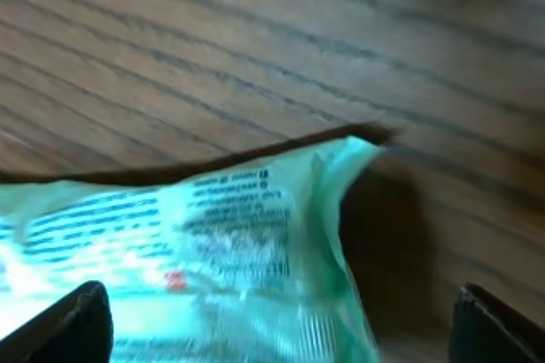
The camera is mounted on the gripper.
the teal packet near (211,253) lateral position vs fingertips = 1.6 centimeters left
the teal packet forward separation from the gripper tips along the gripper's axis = 2.9 centimeters
